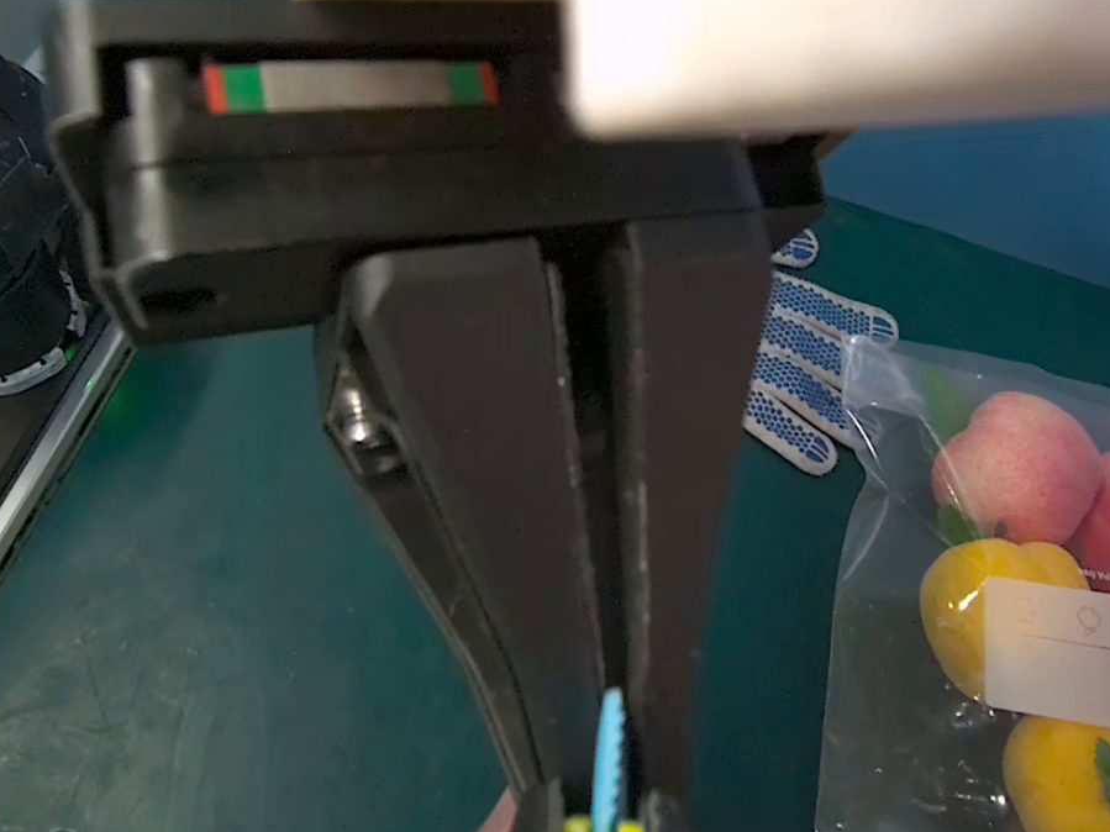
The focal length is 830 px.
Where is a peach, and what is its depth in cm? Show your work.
Pixel: (1020, 463)
Edge pixels: (978, 527), (1069, 413)
Apparent size = sqrt((1069 - 978)^2 + (527 - 413)^2) = 146 px
Actual size: about 7.7 cm
Distance = focal length * actual size / apparent size = 830 * 7.7 / 146 = 43.8 cm
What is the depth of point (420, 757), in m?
0.361
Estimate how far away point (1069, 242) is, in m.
0.599
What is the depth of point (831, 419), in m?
0.494
